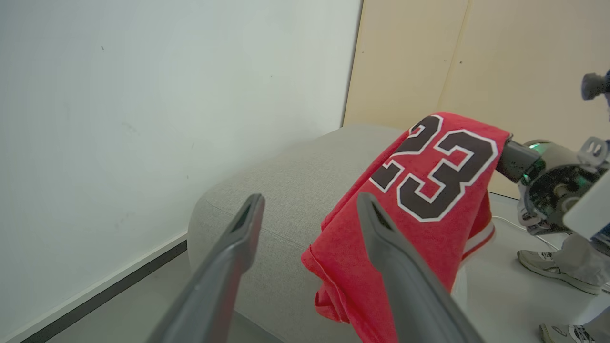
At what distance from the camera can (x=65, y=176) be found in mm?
447

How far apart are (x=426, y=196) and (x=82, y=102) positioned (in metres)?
0.619

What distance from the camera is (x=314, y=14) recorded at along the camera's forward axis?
1.023m

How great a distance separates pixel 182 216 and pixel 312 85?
0.883 m

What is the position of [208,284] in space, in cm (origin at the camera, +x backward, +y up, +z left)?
(-6.5, -2.9, 2.7)

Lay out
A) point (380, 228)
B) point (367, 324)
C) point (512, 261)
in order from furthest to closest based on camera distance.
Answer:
point (512, 261), point (367, 324), point (380, 228)

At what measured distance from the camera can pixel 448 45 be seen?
1.191 metres

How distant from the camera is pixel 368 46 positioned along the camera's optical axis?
4.515ft

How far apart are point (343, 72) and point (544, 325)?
4.857 feet

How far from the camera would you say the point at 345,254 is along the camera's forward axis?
247 millimetres

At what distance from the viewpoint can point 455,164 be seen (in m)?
0.180

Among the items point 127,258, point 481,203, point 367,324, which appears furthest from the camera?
point 127,258

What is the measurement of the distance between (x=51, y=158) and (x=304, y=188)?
1.629 feet

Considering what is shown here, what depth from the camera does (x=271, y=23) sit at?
2.686ft

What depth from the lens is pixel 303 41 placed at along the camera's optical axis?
40.21 inches

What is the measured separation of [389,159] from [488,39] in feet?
4.601

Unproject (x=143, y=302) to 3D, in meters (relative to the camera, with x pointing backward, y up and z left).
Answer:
(-0.601, -0.322, 0.430)

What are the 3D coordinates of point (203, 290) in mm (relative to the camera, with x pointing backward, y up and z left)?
(-63, -30, 28)

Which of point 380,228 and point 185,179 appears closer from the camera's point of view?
point 380,228

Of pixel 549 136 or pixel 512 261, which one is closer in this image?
pixel 512 261

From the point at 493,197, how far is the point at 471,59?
792 millimetres

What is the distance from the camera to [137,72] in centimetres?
50.9

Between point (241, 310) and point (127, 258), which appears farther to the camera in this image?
point (127, 258)
